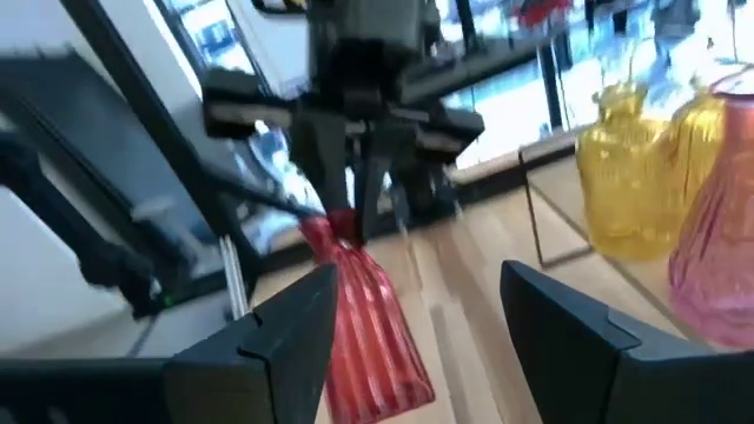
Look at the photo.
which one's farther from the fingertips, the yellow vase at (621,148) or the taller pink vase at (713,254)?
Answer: yellow vase
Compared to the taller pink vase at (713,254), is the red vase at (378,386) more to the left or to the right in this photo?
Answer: left
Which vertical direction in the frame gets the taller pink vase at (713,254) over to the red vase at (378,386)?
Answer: down
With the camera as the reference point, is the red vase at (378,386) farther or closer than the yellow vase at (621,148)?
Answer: closer
